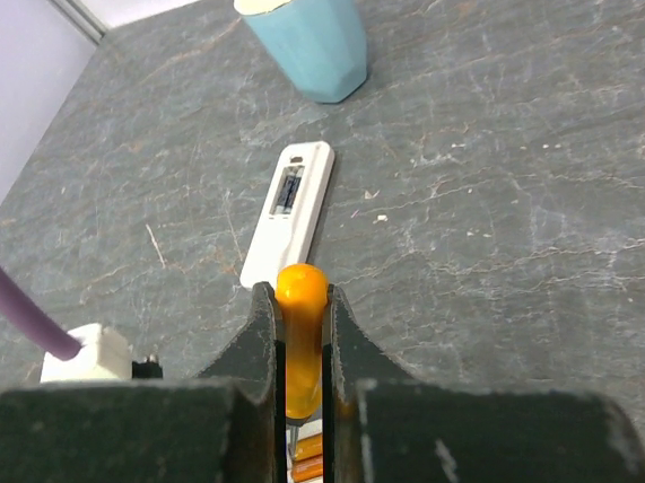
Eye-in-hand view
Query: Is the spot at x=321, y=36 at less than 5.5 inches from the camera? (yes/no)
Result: no
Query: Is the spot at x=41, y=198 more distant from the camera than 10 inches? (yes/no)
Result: yes
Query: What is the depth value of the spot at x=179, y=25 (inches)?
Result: 24.9 inches
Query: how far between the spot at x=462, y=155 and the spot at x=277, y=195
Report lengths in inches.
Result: 5.7 inches
